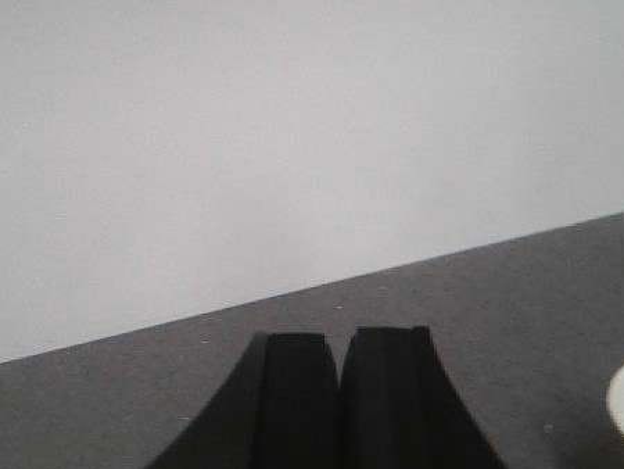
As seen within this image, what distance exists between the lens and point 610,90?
2.321 feet

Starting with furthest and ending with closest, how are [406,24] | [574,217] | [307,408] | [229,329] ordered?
[574,217] > [229,329] > [406,24] > [307,408]

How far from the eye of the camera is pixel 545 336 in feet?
1.986

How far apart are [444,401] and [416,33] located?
1.986 ft

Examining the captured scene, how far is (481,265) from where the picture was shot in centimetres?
71.9

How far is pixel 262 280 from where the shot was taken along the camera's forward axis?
749 mm

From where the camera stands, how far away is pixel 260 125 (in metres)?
0.670

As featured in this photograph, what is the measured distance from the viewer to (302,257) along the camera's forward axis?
2.439 feet

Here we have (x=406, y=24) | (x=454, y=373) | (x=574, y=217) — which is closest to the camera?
(x=454, y=373)

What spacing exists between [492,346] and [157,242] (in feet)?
1.146

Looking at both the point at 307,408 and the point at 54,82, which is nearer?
the point at 307,408

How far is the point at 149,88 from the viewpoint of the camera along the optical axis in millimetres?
639

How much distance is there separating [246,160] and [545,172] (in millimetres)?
329

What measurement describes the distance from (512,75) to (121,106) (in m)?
0.389

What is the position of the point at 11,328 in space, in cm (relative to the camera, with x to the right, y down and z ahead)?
(-31.1, 9.7, 73.0)

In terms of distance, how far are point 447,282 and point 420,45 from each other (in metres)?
0.242

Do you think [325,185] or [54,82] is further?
[325,185]

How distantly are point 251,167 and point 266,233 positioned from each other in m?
0.078

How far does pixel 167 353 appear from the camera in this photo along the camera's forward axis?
691 millimetres

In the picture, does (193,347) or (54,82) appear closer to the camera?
(54,82)

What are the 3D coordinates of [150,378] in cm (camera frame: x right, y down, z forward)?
(-15.2, 13.6, 66.2)

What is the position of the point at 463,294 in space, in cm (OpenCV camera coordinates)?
(15.3, 6.1, 68.1)

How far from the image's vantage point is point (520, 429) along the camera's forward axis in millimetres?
522
